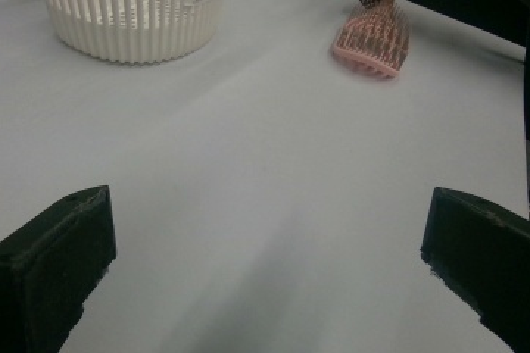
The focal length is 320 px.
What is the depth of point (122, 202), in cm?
17.5
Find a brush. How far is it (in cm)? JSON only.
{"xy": [370, 37], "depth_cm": 32.5}
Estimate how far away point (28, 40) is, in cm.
24.6
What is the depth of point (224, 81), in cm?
26.3
